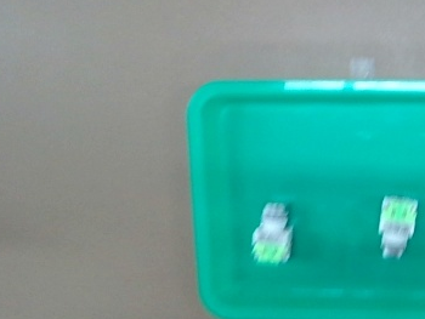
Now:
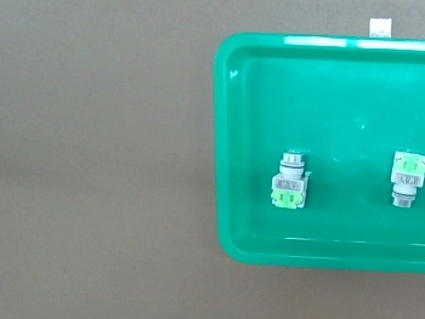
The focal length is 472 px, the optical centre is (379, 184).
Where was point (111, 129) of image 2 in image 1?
[84, 184]
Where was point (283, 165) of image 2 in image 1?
[265, 216]
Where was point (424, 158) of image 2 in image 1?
[414, 203]
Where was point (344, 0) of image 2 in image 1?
[322, 41]
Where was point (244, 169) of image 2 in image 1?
[225, 221]
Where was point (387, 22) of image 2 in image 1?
[369, 62]
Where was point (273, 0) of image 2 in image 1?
[248, 44]
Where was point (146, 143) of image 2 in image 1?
[121, 198]
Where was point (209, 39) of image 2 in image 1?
[182, 87]
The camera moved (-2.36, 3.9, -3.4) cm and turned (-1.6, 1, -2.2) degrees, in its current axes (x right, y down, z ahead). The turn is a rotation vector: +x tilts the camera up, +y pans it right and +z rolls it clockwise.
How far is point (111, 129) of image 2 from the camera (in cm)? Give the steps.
Same point in image 1: (84, 184)
Lens distortion: small
Without the rotation = (84, 184) rotated by (1.6, -1, 2.2) degrees = (73, 159)
Shift in x = 73 − 111 = -38 px
Pixels from centre = 73 − 379 = -306 px
Depth = (focal length × move right − pixels from centre × move ahead) / shift = (472 × (-2.36) − (-306) × (-3.4)) / (-38) = (-1113.92 − 1040.4) / (-38) = -2154.32 / (-38) = 56.7 cm
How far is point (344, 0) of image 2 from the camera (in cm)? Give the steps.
Same point in image 1: (322, 41)
Lens distortion: small
Without the rotation = (322, 41) rotated by (1.6, -1, 2.2) degrees = (319, 24)
Shift in x = 319 − 344 = -25 px
Pixels from centre = 319 − 379 = -60 px
Depth = (focal length × move right − pixels from centre × move ahead) / shift = (472 × (-2.36) − (-60) × (-3.4)) / (-25) = (-1113.92 − 204) / (-25) = -1317.92 / (-25) = 52.7 cm
